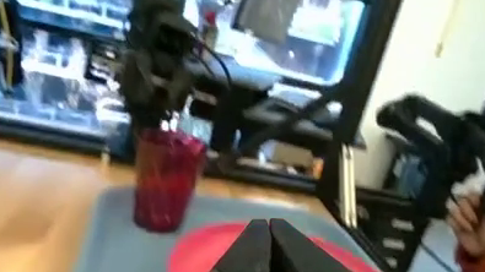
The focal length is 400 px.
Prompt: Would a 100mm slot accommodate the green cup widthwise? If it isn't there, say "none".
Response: none

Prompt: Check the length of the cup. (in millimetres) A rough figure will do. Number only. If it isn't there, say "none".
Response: 132

